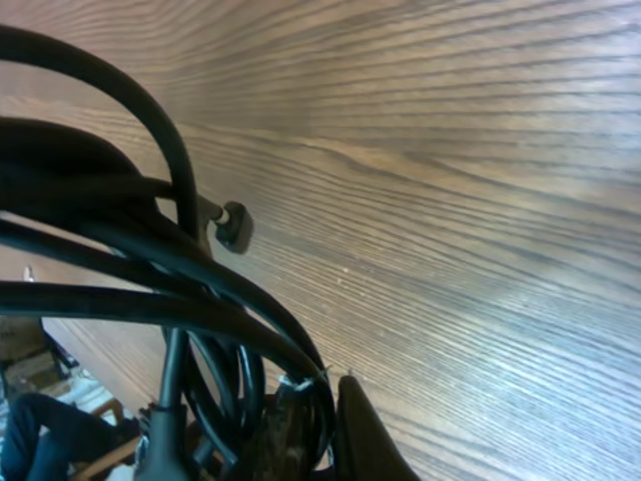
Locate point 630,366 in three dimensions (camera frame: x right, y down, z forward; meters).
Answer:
(0.145, 0.059, 0.196)

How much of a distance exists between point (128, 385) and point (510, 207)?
0.588 metres

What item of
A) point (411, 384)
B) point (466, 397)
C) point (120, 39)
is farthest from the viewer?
point (120, 39)

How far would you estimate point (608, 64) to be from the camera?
17.5 cm

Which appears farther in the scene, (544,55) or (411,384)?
(411,384)

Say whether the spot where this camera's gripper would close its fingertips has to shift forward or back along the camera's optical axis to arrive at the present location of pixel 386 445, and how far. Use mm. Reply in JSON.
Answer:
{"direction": "back", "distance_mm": 31}

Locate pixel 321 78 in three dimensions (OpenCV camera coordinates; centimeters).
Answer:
(0.1, -10.3, 27.3)

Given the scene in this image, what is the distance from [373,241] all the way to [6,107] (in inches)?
27.21

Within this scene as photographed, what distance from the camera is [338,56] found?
0.856ft

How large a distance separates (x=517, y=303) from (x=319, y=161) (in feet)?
0.493

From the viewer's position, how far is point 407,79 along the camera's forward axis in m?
0.235

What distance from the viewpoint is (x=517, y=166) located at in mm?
208

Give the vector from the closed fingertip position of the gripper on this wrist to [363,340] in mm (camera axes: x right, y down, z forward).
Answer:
(28, 35, 207)

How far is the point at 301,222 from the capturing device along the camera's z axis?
0.315 metres

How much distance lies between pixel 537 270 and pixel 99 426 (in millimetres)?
2270

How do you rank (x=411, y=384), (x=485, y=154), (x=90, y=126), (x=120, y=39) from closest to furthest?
(x=485, y=154)
(x=411, y=384)
(x=120, y=39)
(x=90, y=126)

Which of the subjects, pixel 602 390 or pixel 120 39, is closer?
pixel 602 390

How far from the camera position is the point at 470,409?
25.8cm

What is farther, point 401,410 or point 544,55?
point 401,410

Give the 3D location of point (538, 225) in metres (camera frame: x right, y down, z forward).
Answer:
(0.107, -0.008, 0.208)

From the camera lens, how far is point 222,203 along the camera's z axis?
1.213ft

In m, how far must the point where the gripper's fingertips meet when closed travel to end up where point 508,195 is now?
0.161

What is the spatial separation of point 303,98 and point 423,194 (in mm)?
105

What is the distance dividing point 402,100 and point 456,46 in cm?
3.9

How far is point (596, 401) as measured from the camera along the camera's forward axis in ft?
0.688

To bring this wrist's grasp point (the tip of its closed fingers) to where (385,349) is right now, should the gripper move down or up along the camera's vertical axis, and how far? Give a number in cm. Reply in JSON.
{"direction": "down", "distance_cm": 3.9}

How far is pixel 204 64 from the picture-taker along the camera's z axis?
34.3cm
